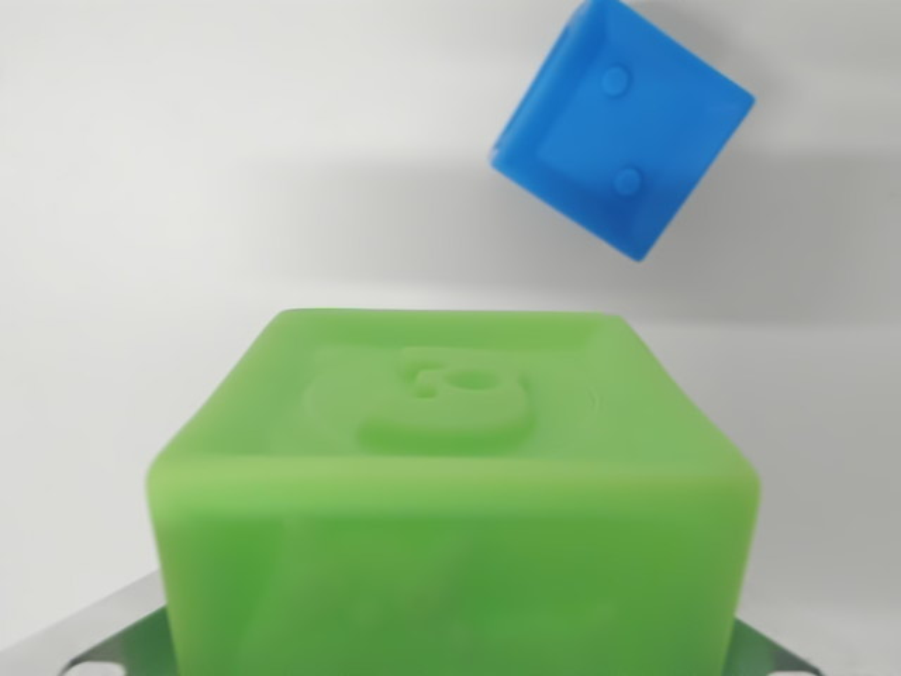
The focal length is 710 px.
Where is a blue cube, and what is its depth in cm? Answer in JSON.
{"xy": [624, 119], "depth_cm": 20.3}
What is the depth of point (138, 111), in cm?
25.0
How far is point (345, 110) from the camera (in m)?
0.250
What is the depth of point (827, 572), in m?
0.302
